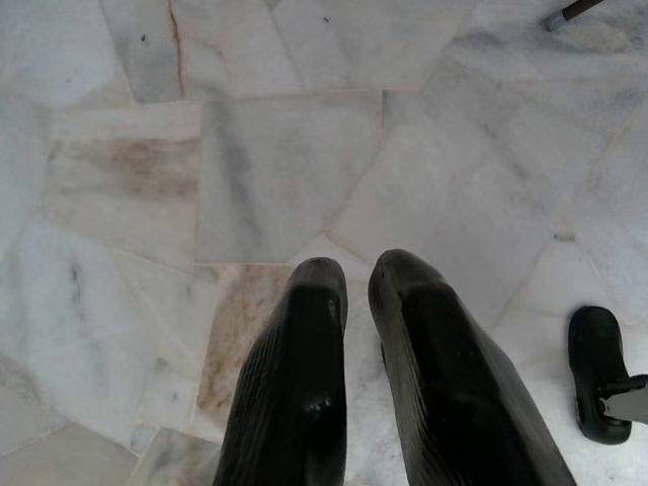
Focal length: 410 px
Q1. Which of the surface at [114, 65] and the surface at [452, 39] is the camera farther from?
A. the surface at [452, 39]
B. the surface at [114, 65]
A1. B

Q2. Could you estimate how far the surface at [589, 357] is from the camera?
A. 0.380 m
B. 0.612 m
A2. B

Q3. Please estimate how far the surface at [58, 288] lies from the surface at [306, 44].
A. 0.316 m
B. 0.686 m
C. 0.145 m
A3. B

